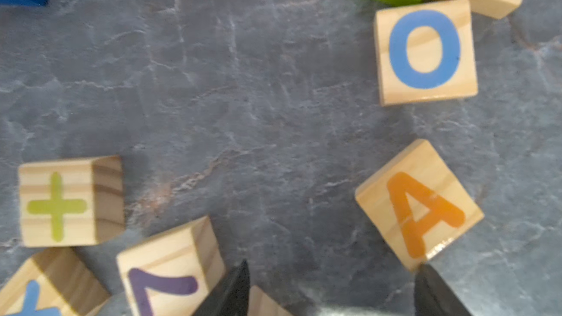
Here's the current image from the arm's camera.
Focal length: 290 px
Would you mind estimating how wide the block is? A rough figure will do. 3cm
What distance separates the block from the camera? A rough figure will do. 9cm
